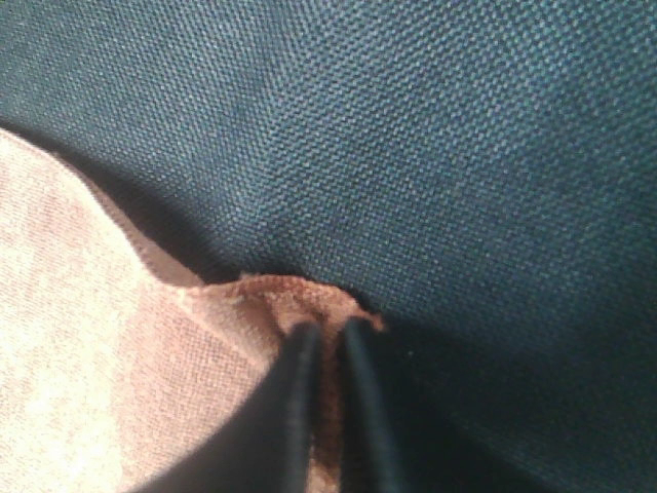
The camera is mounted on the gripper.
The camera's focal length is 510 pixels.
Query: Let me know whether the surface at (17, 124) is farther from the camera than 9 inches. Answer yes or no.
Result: No.
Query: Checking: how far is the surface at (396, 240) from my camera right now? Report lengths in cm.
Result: ~10.8 centimeters.
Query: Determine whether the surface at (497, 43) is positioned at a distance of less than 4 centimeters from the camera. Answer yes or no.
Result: No.
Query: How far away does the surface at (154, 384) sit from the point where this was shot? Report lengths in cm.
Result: ~12.6 centimeters.
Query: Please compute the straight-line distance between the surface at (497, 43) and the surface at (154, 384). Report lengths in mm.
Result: ~108 millimeters.
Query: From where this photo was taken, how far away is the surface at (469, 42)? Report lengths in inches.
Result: ~3.9 inches.
